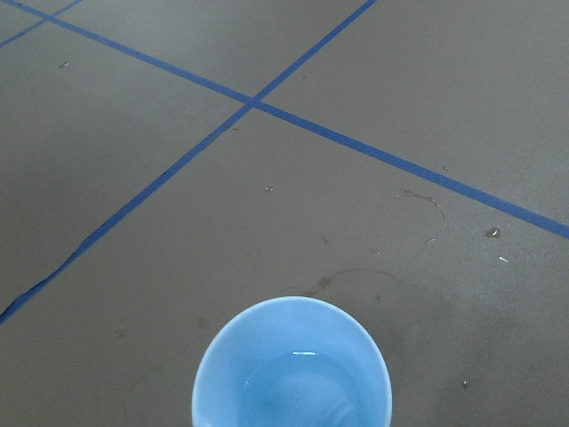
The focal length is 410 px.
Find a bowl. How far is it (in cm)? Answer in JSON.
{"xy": [293, 360], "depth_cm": 21.6}
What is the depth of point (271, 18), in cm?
49.6
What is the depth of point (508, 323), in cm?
24.2
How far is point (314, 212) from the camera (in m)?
0.311
